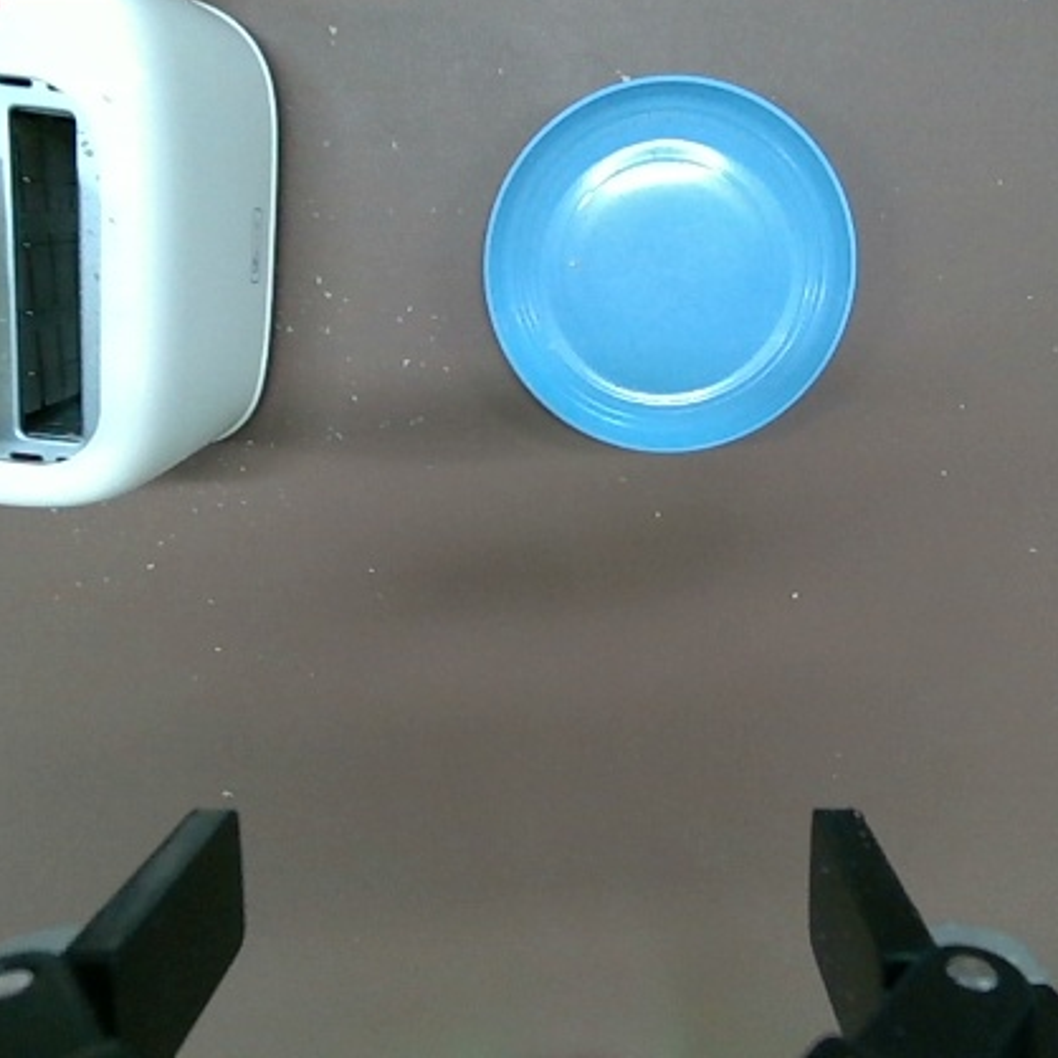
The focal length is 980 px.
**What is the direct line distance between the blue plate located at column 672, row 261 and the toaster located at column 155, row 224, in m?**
About 0.267 metres.

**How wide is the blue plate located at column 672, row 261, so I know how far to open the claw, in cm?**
That'd be about 19.9 centimetres.

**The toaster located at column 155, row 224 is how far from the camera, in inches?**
Roughly 15.1 inches from the viewpoint.

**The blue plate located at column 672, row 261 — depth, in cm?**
Approximately 54.0 centimetres.

